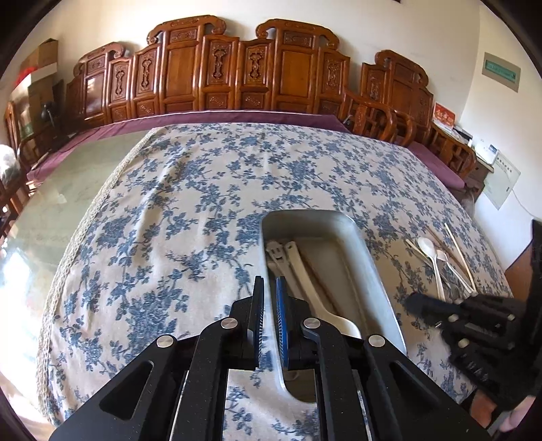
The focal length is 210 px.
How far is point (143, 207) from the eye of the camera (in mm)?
298

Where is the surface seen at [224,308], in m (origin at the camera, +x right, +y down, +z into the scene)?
(-0.051, 0.085, 0.215)

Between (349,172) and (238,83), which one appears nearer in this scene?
(349,172)

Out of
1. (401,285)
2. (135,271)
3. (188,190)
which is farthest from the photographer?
(188,190)

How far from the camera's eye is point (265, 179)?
38.3 cm

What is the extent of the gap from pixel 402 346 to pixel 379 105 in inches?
38.45

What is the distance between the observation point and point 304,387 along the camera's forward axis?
0.532 feet

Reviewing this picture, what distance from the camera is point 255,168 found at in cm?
41.1

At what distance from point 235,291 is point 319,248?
5.11 inches

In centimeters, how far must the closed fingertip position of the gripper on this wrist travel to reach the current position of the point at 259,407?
13.4

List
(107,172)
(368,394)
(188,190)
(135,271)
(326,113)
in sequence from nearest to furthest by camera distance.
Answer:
1. (368,394)
2. (135,271)
3. (188,190)
4. (107,172)
5. (326,113)

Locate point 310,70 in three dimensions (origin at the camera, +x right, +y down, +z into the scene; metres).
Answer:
(0.243, -0.983, 0.984)

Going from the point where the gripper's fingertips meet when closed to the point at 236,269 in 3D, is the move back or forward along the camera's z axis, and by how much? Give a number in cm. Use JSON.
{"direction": "forward", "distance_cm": 12.0}

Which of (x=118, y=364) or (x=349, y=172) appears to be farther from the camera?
(x=349, y=172)

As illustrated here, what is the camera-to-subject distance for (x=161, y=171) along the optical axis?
0.378 meters

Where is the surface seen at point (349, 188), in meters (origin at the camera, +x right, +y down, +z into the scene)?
(0.159, -0.085, 0.395)

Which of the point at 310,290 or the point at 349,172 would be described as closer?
the point at 310,290

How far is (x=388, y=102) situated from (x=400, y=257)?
1.394 meters

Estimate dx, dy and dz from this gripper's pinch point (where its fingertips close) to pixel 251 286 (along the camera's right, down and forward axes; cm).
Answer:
(-2.2, 3.0, 10.7)

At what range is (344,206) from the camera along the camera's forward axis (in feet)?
1.182

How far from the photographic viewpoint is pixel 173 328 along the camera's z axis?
0.189 m

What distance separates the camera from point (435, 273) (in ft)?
0.859

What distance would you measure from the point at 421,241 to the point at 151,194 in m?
0.492

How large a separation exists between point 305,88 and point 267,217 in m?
1.201

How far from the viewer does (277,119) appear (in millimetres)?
988

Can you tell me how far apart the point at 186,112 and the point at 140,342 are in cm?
123.4

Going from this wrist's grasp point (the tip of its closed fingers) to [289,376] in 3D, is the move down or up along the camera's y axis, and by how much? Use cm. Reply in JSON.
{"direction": "down", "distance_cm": 11.0}
